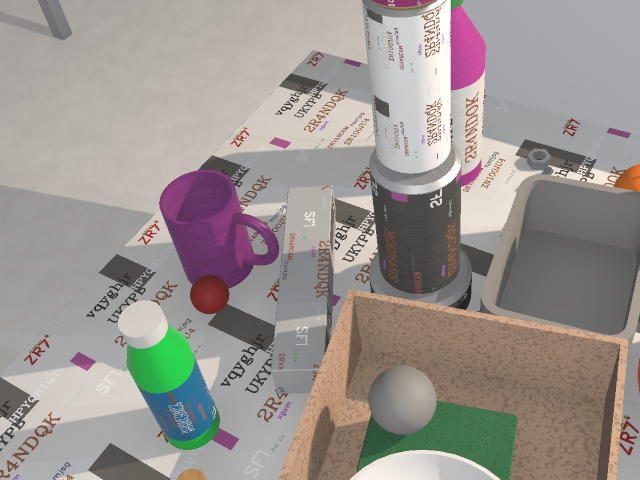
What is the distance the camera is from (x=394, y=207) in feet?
1.849

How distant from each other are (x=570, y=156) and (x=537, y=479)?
34.1cm

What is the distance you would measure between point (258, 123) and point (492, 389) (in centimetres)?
40.5

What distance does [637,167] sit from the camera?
67.8cm

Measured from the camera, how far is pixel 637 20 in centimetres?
91.1

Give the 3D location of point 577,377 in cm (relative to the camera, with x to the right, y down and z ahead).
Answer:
(19.0, 10.1, 58.1)

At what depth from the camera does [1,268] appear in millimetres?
1651

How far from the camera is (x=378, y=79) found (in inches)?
19.71

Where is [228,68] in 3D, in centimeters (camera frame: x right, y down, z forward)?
(-23.5, -44.1, 203.0)

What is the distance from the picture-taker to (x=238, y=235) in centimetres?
68.2

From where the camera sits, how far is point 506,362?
0.596 metres

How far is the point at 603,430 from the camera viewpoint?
55.9 cm

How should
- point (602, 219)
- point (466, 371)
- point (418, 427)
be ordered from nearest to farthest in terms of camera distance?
1. point (418, 427)
2. point (466, 371)
3. point (602, 219)

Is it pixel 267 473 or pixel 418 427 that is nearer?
pixel 418 427

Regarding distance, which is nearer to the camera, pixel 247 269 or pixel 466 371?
pixel 466 371

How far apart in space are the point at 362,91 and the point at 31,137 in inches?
51.38

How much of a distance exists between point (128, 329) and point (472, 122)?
1.195 feet

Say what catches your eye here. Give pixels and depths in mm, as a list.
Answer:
- nut [538,163]: 756 mm
- can [418,224]: 570 mm
